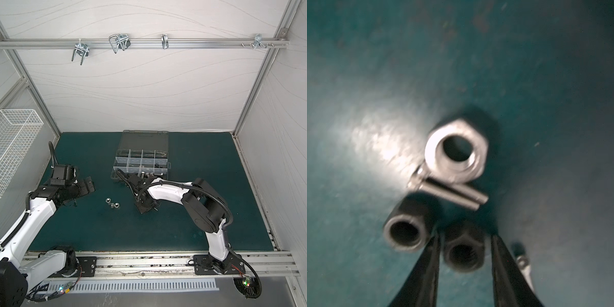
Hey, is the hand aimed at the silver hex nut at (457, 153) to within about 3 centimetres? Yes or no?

No.

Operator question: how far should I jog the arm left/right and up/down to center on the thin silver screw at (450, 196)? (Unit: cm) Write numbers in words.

One centimetre left / three centimetres up.

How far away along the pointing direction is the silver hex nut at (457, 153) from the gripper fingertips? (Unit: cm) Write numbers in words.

One centimetre.

